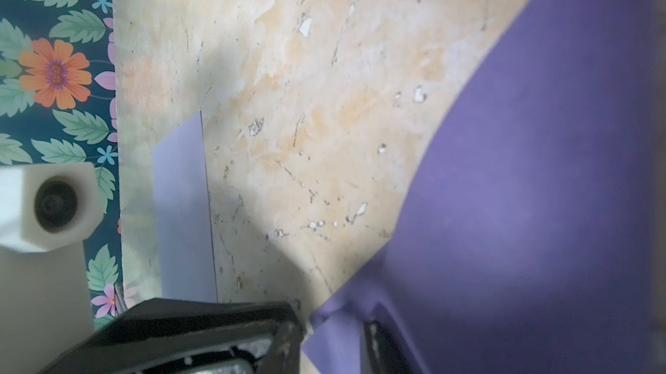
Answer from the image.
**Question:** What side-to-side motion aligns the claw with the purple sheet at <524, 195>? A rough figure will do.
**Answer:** About 0.04m to the right.

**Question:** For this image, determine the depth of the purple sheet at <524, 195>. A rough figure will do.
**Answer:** Its depth is about 0.06m.

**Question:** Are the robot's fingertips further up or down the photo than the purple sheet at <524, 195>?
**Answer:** In the photo, the robot's fingertips appear further down.

